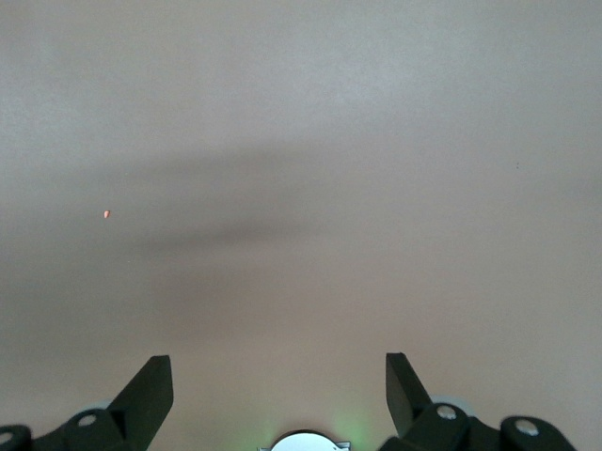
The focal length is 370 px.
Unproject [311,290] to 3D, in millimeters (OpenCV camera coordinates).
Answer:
(14, 109, 625)

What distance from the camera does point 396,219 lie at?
0.587 m

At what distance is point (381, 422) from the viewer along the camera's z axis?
71.3 centimetres

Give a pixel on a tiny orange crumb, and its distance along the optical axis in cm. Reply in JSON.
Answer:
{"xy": [106, 214], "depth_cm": 58.4}

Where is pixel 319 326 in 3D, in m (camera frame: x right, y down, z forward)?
(0.028, 0.177, 0.646)

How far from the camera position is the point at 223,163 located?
0.560m

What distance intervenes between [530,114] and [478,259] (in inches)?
9.41

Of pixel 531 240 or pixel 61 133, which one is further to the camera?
pixel 531 240

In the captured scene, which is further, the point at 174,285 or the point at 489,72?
the point at 174,285

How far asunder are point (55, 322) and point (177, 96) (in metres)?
0.458

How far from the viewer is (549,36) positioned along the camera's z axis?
50.7 cm

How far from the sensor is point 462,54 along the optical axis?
1.686ft

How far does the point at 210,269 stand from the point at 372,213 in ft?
0.934

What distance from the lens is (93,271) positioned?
0.613 meters

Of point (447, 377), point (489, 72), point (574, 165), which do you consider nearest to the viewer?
point (489, 72)

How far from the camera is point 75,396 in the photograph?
0.691 m

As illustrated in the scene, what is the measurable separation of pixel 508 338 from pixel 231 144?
23.29 inches

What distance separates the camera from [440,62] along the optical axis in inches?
20.36
